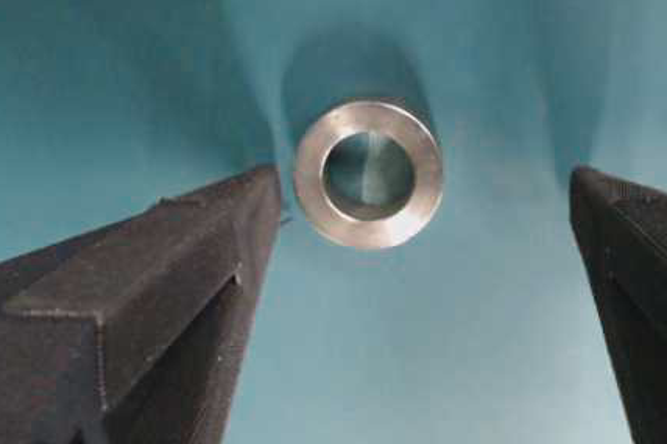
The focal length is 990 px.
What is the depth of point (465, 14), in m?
0.153
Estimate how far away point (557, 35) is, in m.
0.154
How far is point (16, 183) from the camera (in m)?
0.154
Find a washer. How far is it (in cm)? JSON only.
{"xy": [357, 225], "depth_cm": 14.7}
